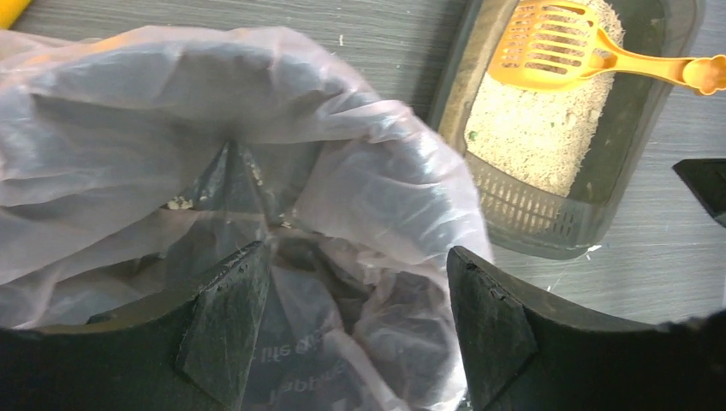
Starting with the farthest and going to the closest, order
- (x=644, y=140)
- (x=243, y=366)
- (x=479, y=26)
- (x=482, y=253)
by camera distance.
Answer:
1. (x=644, y=140)
2. (x=479, y=26)
3. (x=482, y=253)
4. (x=243, y=366)

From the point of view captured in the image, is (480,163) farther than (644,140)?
No

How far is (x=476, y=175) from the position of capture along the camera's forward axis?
0.387 metres

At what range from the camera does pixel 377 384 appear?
19.7 centimetres

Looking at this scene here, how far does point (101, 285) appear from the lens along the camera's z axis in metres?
0.202

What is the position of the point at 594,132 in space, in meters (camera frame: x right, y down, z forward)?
(0.309, -0.101, 0.489)

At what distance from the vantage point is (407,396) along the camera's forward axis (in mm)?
189

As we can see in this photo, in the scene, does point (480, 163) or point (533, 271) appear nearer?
point (480, 163)

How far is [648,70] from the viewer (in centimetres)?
40.5

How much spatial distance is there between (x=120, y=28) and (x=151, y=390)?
1.308 feet

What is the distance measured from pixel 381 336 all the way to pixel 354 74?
0.147 meters

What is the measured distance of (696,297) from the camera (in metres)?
0.592

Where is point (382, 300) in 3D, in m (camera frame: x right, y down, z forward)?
(0.012, 0.060, 0.237)

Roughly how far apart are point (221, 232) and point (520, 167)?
1.173ft

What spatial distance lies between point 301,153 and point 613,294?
534 millimetres

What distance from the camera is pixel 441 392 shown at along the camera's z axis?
17.7 centimetres

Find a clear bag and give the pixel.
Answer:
[128, 94]

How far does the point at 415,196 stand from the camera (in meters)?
0.162
